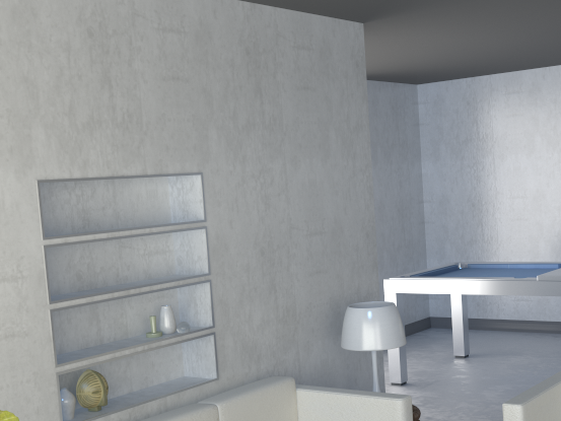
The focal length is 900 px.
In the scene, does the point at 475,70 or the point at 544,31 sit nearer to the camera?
the point at 544,31

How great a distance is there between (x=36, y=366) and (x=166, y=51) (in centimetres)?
152

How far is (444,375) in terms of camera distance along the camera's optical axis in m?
7.01

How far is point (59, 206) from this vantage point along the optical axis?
3839 millimetres

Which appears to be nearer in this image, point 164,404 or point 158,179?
point 164,404

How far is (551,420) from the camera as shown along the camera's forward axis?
3.99 metres

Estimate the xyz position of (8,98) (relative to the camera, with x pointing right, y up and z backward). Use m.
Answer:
(-1.01, 0.41, -3.42)

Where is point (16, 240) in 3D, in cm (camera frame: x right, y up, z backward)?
(-99, -12, -341)

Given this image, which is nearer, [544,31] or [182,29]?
[182,29]

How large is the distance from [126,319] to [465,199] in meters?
5.53

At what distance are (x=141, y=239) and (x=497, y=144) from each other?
5.35m

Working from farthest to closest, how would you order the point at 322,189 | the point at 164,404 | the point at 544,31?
the point at 544,31 > the point at 322,189 > the point at 164,404

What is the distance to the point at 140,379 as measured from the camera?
4.15m

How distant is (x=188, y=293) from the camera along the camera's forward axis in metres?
4.33

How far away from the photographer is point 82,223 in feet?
12.9

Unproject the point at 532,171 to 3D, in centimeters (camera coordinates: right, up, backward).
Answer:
(239, 36, -853)

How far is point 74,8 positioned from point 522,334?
6.13 metres

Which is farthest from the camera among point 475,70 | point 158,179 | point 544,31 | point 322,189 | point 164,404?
point 475,70

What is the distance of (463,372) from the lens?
7.07 metres

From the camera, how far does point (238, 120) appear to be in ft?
14.6

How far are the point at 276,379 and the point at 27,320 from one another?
1.34m

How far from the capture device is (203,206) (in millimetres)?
4227

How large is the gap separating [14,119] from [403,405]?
6.75 feet
